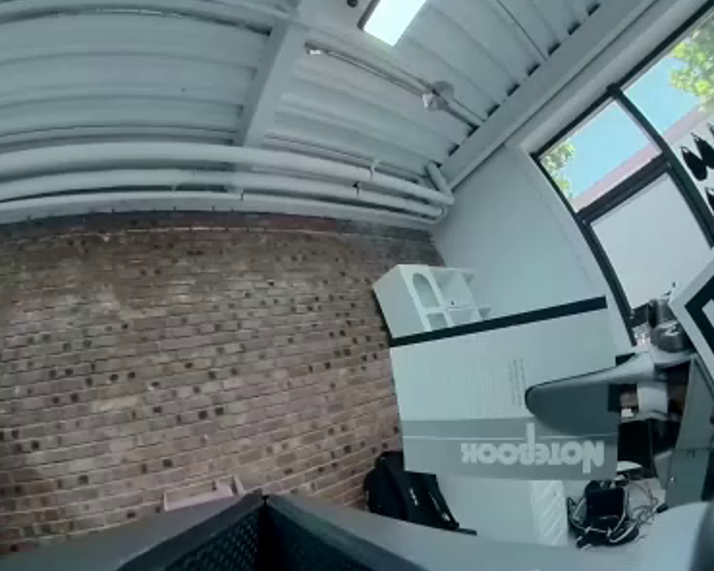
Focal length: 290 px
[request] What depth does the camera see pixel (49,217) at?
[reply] Looks like 1.03 m.
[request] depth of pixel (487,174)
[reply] It's roughly 2.60 m from the lens.
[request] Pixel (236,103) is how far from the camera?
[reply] It's about 1.53 m away.
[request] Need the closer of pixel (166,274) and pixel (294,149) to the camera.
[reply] Pixel (166,274) is the nearer one.
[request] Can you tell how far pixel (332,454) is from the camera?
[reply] 1.34 m, roughly.
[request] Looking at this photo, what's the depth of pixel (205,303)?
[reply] That's 1.34 m.
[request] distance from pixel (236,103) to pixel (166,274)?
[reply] About 1.08 m apart.
